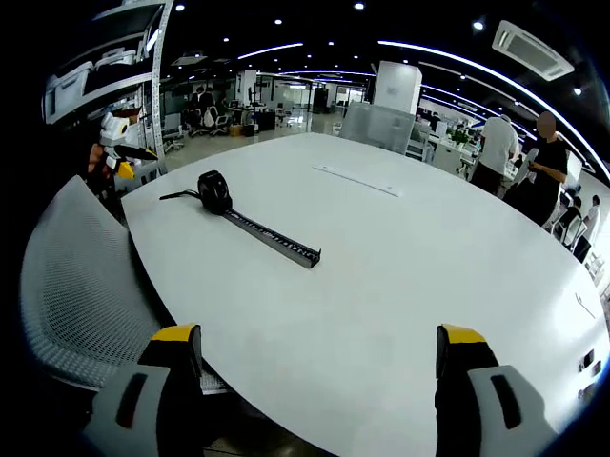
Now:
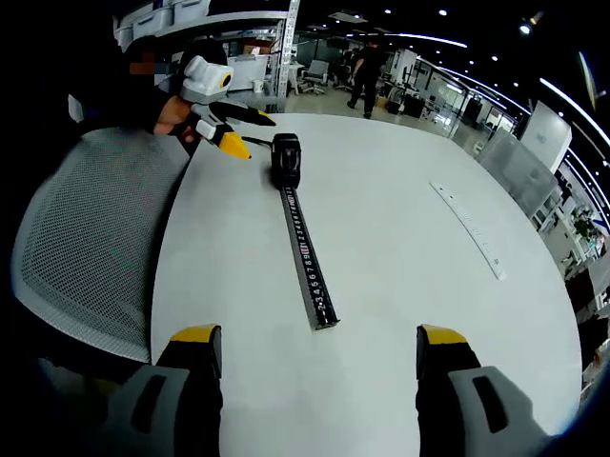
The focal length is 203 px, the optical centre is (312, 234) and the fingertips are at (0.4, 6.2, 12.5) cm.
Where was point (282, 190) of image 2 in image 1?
[224, 214]
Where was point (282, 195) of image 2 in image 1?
[226, 217]
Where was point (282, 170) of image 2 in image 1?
[217, 199]
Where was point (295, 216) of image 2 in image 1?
[246, 222]
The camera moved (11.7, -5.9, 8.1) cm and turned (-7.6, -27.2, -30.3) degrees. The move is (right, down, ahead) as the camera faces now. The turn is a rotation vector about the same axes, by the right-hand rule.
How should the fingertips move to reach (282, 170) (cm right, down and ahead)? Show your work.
Match in image 1: (217, 199)
Lens distortion: too large to triangulate
Depth by eye ≈ 32.6 cm
Right of the camera ≈ -5.0 cm
Down from the camera ≈ -10.6 cm
Offset = (right, down, depth) - fingertips = (-5.0, -10.6, 32.6) - (0.4, 6.2, 12.5) = (-5.4, -16.8, 20.1) cm
Between the fingers? no
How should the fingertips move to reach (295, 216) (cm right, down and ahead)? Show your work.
Match in image 1: (246, 222)
Lens distortion: small
Corrected for the turn = (246, 222) rotated by (7.6, 27.2, 30.3) degrees = (362, 190)
Disparity in x = 362 - 295 = 67 px
Pixels from centre = 362 - 312 = 50 px
Depth = (focal length · move right - pixels from centre · move ahead) / disparity = (203 · 11.7 - 50 · 8.1) / 67 = (2375.1 - 405) / 67 = 1970.1 / 67 = 29.4 cm
Right of the camera = (x - centre x) · depth / focal length = (295 - 312) · 29.4 / 203 = -2.5 cm
Down from the camera = (y - centre y) · depth / focal length = (216 - 234) · 29.4 / 203 = -2.6 cm
Offset = (right, down, depth) - fingertips = (-2.5, -2.6, 29.4) - (0.4, 6.2, 12.5) = (-2.9, -8.8, 16.9) cm
Between the fingers? no
